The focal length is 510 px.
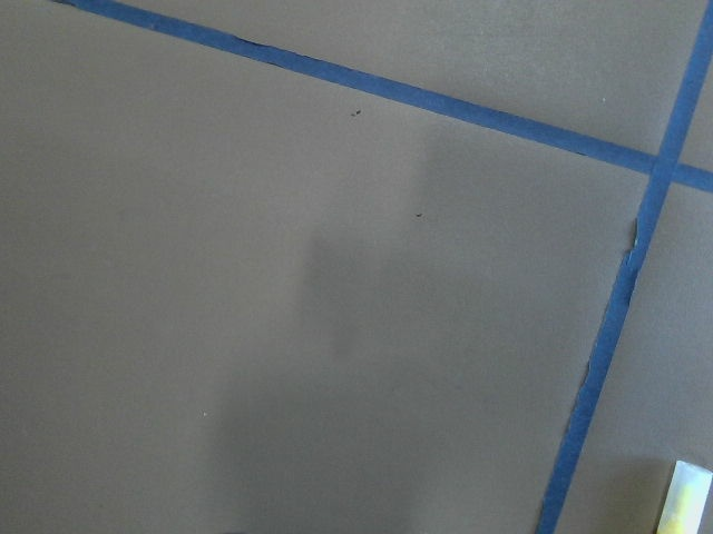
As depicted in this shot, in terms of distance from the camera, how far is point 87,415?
0.289 meters

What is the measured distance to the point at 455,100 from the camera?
0.276 metres

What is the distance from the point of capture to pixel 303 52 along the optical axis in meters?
0.287

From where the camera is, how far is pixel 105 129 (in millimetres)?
297

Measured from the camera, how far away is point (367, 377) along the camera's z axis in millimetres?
274

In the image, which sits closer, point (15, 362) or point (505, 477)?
point (505, 477)

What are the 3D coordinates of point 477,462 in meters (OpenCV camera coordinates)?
(0.062, 0.102, 0.265)

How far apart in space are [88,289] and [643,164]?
0.308 m

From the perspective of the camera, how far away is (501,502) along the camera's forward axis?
0.863ft

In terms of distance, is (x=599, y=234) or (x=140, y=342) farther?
(x=140, y=342)

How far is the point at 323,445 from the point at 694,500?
7.20 inches

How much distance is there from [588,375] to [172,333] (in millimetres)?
223

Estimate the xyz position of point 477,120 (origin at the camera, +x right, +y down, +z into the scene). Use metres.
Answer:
(0.064, -0.077, 0.274)

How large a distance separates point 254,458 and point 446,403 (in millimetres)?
107

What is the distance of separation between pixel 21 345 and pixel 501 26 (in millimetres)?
323

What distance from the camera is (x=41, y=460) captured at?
29.1 cm

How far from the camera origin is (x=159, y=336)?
11.31 inches

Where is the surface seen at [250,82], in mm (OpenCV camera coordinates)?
(-60, -103, 289)

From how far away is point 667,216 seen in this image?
26.1cm

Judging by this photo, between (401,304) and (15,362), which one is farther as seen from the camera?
(15,362)
